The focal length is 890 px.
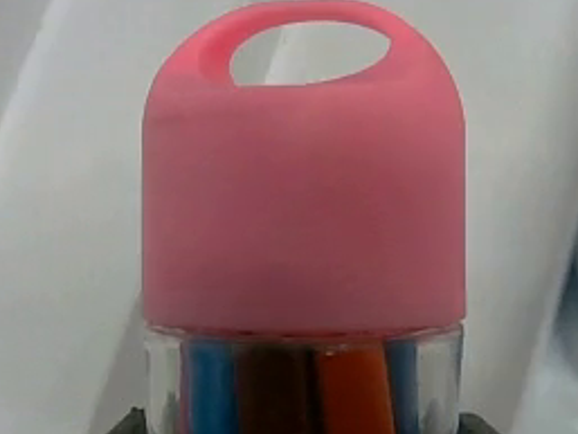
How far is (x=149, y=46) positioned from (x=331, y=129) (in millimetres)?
192

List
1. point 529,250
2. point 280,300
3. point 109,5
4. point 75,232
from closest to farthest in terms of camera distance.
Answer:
point 280,300 → point 529,250 → point 75,232 → point 109,5

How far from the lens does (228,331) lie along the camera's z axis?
0.109 metres

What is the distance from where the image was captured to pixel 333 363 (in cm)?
10.7

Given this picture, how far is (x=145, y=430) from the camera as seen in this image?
131 mm

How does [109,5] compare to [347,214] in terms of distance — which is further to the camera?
[109,5]

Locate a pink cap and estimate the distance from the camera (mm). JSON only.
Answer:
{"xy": [302, 201], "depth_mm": 108}

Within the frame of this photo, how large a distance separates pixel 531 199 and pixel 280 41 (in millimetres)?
91

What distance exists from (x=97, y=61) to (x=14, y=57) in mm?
27

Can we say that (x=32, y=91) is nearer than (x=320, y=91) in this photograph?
No

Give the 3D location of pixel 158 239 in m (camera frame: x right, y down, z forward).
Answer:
(-0.017, 0.003, 0.117)

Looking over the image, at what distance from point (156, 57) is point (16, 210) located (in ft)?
0.213

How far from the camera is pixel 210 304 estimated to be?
0.362 feet

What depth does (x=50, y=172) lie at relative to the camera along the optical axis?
282mm

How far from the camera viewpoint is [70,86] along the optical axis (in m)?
0.290

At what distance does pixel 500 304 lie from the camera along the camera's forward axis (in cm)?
24.3

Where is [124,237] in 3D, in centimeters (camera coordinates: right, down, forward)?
(-4.9, 0.6, 27.0)

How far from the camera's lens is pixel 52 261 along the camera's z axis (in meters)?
0.272
